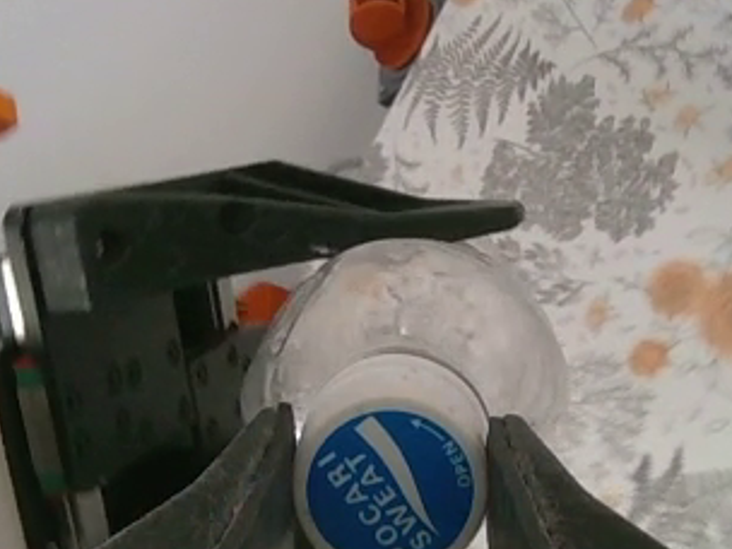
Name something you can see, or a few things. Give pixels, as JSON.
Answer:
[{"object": "blue cap", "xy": [393, 494]}]

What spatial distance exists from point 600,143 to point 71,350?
1.394ft

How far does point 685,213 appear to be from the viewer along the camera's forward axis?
497 millimetres

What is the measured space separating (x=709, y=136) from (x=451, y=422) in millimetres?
415

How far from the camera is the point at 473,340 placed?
19.3cm

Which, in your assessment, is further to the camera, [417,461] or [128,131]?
[128,131]

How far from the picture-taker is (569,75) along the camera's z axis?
1.964 feet

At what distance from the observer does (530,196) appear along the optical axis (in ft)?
1.944

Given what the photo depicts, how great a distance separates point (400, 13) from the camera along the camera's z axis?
79.5 cm

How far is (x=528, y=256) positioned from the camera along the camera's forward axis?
1.898 feet

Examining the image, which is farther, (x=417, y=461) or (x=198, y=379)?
(x=198, y=379)

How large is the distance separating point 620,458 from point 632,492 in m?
0.019

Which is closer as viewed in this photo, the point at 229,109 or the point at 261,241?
the point at 261,241

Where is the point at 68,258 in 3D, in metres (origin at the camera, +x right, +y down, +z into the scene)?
(-0.057, -0.003, 0.185)

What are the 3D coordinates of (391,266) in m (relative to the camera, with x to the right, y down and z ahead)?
(0.006, -0.002, 0.203)

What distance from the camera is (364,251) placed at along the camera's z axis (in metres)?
0.210

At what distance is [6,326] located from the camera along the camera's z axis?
0.647 feet

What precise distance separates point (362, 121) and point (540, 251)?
29.4 centimetres
